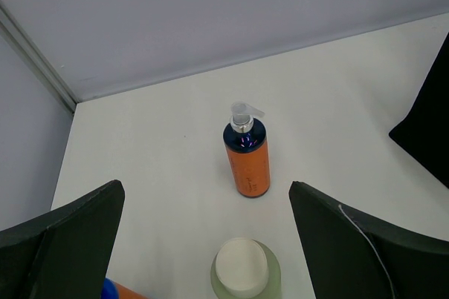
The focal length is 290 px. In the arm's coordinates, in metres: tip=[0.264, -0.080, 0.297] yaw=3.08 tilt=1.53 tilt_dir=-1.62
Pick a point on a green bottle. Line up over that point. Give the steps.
Green bottle: at (246, 281)
Going straight down, the gripper lands at: (240, 267)
Offset right in the picture ≈ 0.004 m
Offset up in the picture ≈ -0.012 m
Picture right, in the arm's axes = (cos(yaw), sin(yaw)) = (cos(3.08), sin(3.08)) = (-0.998, 0.062)
Picture up, in the arm's axes = (-sin(yaw), cos(yaw)) = (-0.062, -0.998)
Move = offset right × picture right + offset up × picture up = 0.004 × (-0.998, 0.062) + (-0.012) × (-0.062, -0.998) = (-0.003, 0.012) m
New position = tip + move = (0.264, -0.080) + (-0.003, 0.012) = (0.261, -0.068) m
Length of the move = √((-0.003)² + 0.012²) = 0.012 m
Lined up before moving (within 0.02 m)? 0.012 < 0.02, so yes
